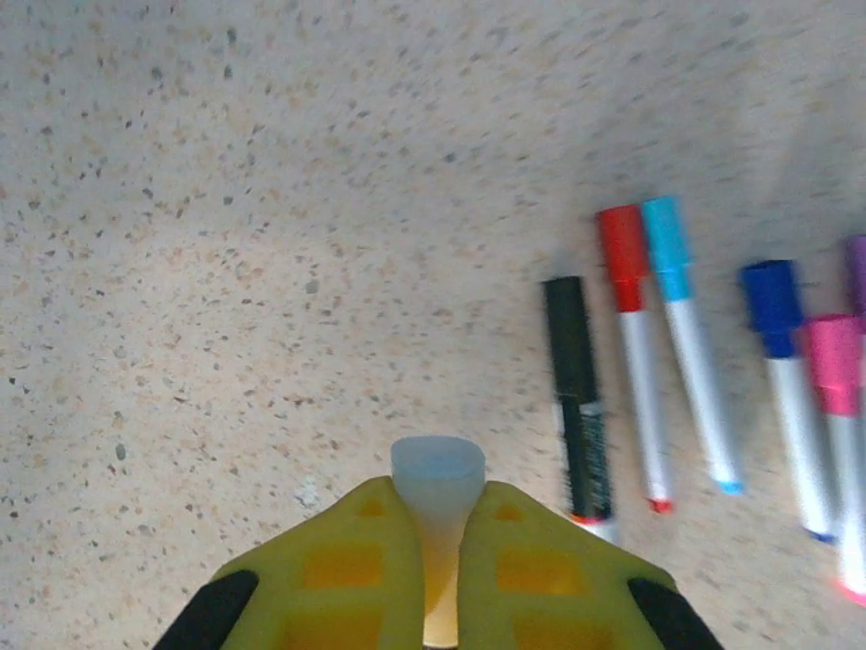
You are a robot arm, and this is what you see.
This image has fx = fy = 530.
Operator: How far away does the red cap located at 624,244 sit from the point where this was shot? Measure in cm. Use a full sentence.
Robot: The estimated depth of the red cap located at 624,244 from the camera is 17.0 centimetres.
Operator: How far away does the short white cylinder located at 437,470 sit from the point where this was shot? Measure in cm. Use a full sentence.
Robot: The estimated depth of the short white cylinder located at 437,470 from the camera is 8.5 centimetres.
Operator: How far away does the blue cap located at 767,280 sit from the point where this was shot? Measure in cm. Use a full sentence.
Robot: The estimated depth of the blue cap located at 767,280 from the camera is 17.5 centimetres.
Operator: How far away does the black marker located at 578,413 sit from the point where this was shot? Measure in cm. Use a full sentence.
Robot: The estimated depth of the black marker located at 578,413 from the camera is 17.1 centimetres.
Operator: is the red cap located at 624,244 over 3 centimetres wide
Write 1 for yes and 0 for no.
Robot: 0
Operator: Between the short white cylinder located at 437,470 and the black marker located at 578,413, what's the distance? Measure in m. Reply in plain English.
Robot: Straight-line distance, the short white cylinder located at 437,470 to the black marker located at 578,413: 0.098 metres.
